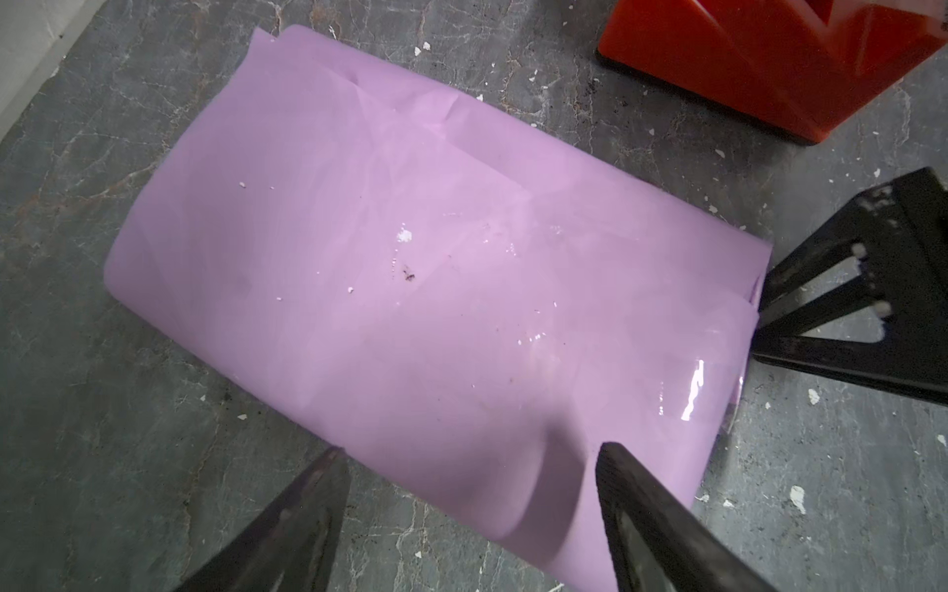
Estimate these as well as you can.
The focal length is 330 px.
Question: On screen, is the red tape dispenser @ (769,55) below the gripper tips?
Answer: No.

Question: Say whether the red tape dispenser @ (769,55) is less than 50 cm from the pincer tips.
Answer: Yes.

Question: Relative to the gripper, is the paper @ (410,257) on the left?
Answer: Yes.

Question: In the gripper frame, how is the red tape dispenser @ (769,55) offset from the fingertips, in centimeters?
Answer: It's 16.3 cm right, 10.9 cm up and 14.7 cm forward in the gripper's frame.

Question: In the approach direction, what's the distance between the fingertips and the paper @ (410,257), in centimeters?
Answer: That'd be 4.7 cm.

